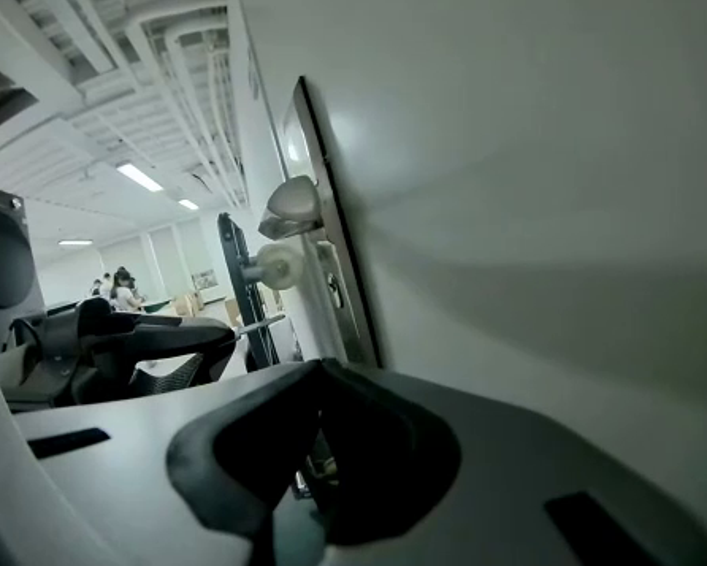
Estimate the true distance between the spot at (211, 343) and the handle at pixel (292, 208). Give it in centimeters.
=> 13.8
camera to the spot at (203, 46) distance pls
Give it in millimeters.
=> 804
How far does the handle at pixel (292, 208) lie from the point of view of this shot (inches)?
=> 3.8
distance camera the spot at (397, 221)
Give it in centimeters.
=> 13.4
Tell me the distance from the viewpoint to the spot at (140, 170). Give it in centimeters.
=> 209.0
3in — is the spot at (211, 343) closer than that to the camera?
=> No.
